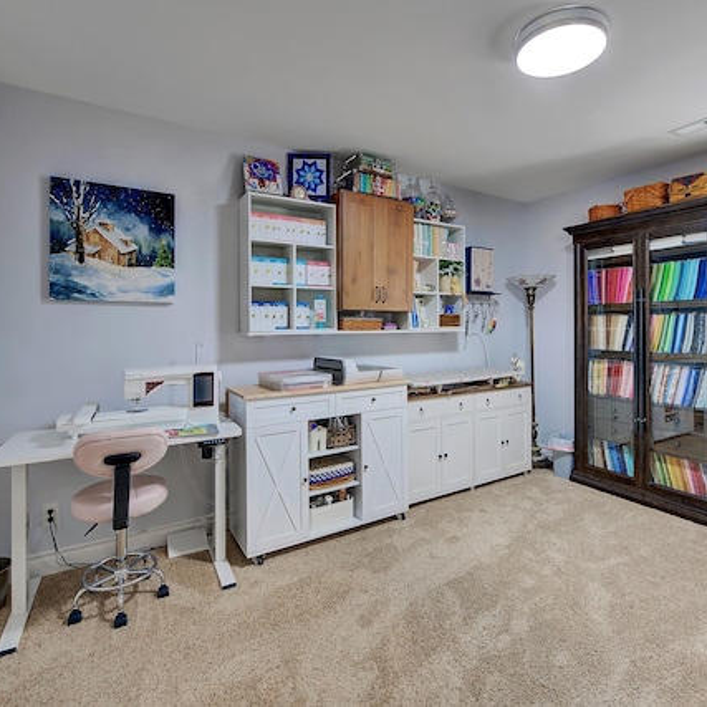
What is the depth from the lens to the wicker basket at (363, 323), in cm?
319.1
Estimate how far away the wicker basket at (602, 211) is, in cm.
350.4
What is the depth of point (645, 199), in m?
3.22
